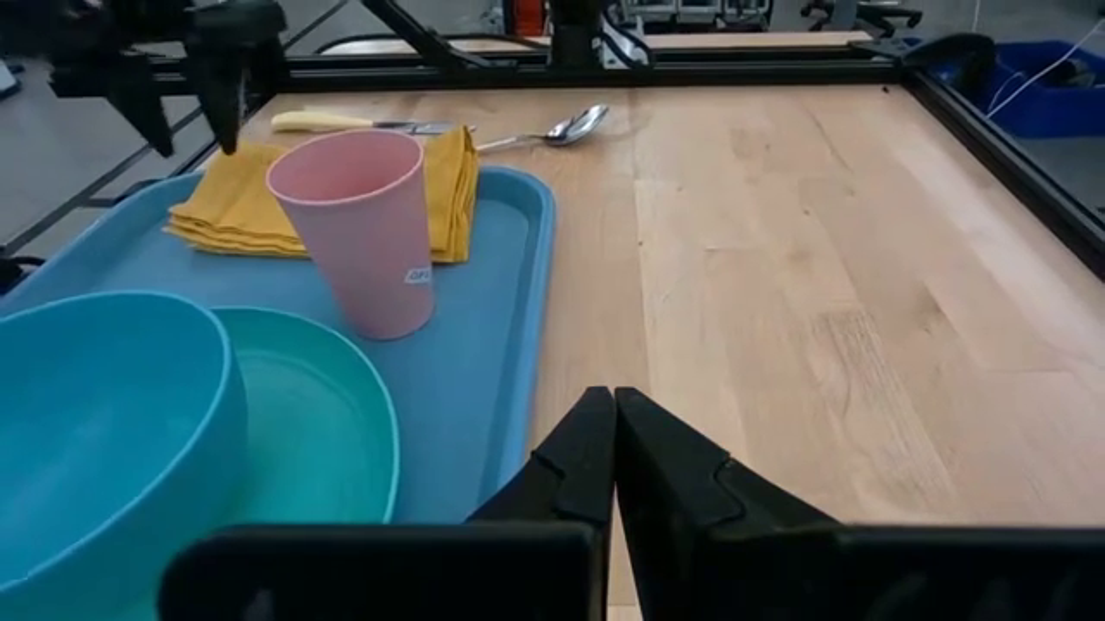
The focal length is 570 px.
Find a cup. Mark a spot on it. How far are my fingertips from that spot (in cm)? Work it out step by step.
Where the fingertips would meet: at (608, 412), depth ≈ 10.9 cm
Cup: at (363, 223), depth ≈ 27.8 cm
Ahead = object depth - fingertip depth = 27.8 - 10.9 = 16.9 cm
Right of the fingertips ≈ -10.5 cm
Down from the fingertips ≈ -6.5 cm
Total distance = √(ahead² + right² + down²) = √(16.9² + (-10.5)² + (-6.5)²) = 20.9 cm
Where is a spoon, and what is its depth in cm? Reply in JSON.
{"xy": [570, 130], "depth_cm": 54.1}
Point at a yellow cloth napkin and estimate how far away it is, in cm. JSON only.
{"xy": [232, 221], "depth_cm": 43.6}
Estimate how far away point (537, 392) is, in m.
0.319
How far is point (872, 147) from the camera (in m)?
0.513
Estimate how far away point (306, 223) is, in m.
0.276
